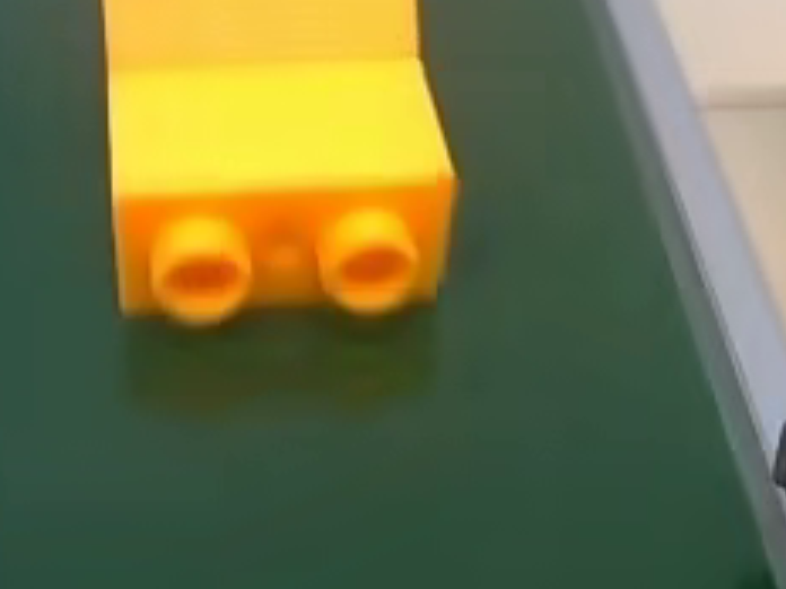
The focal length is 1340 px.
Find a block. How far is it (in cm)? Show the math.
Pixel: (276, 187)
Edge pixels: (112, 199), (450, 185)
Size in pixels = sqrt((450 - 112)^2 + (199 - 185)^2) = 338 px
Real size: about 3.0 cm
Distance from the camera = focal length * real size / size in pixels = 1340 * 3.0 / 338 = 11.9 cm
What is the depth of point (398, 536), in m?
0.12
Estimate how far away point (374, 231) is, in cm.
12.1
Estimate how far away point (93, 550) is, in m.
0.11
